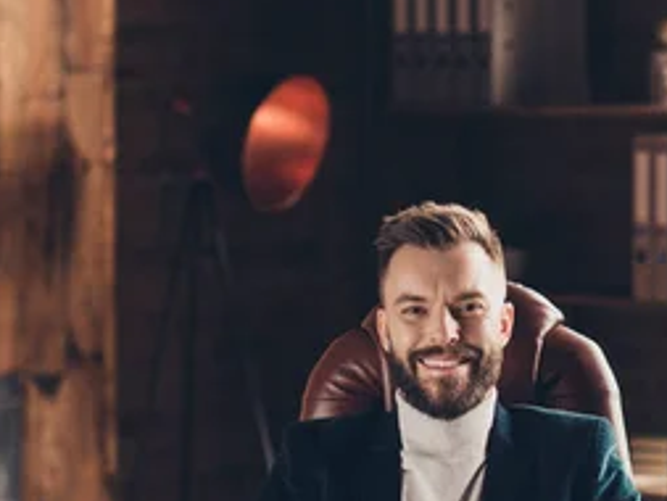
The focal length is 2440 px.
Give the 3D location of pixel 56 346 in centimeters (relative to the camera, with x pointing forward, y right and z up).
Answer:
(514, -58, -20)

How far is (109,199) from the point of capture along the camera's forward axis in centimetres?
521

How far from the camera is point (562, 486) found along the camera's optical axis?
11.1ft

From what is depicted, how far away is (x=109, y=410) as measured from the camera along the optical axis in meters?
5.24

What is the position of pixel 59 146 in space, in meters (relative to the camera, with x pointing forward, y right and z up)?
(5.12, -0.57, 0.22)

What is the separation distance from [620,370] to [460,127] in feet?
2.21

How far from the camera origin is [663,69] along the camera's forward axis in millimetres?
5018

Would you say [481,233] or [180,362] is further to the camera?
[180,362]

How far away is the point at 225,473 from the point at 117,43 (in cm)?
97

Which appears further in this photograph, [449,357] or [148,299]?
[148,299]

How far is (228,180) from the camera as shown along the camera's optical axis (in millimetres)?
5074

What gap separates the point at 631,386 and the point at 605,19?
32.0 inches

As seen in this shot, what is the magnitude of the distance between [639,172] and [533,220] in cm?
58

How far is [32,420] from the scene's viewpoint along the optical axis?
513 cm

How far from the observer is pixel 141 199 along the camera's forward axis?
525cm

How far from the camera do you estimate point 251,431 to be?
5424 millimetres

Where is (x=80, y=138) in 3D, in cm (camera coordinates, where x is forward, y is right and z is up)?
(515, -53, 23)

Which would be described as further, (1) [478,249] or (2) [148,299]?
(2) [148,299]

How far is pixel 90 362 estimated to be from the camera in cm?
520

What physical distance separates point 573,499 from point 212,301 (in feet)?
6.69

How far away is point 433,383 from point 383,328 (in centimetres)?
13
